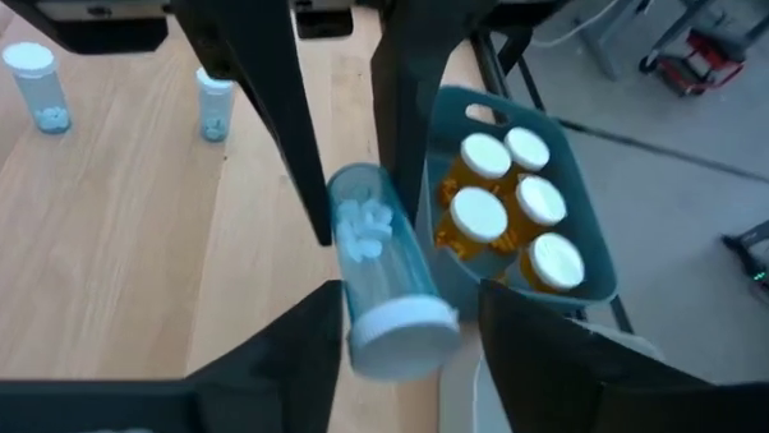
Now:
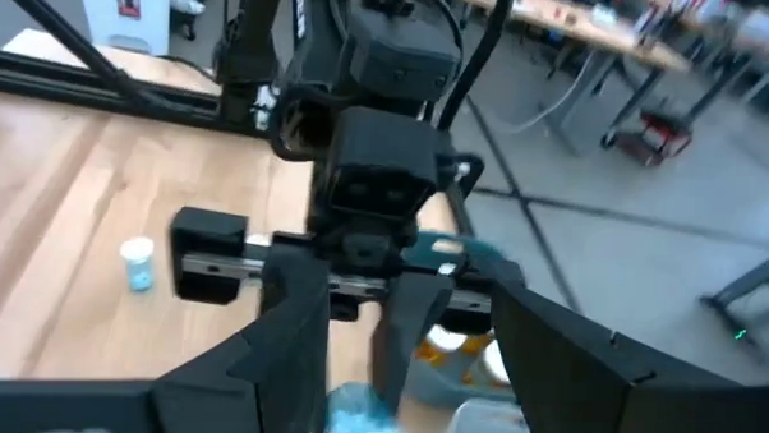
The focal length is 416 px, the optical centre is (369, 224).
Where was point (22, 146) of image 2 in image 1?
out of view
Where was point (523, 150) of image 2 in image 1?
[552, 68]
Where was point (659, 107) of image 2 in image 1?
[714, 26]
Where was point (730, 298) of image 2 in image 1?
[754, 239]
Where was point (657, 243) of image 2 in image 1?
[684, 178]
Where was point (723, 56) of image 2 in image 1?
out of view
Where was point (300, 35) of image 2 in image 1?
out of view
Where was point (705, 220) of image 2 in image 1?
[739, 159]
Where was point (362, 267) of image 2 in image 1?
moved
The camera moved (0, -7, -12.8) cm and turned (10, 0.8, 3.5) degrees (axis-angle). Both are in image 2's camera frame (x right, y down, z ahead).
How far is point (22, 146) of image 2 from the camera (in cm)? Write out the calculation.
Match in image 1: out of view, so can't triangulate
Estimated depth ~ 52.2 cm
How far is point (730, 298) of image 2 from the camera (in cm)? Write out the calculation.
Match in image 1: (754, 239)
Lens distortion: small
Corrected for the turn = (754, 239) rotated by (-10, -0.8, -3.5) degrees = (752, 288)
Shift in x = 752 - 730 = 22 px
Pixels from centre = 752 - 369 = 383 px
Depth = (focal length * move right - pixels from centre * move ahead) / shift = (416 * 0 - 383 * (-12.8)) / 22 = (0 - (-4902.4)) / 22 = 4902.4 / 22 = 222.8 cm
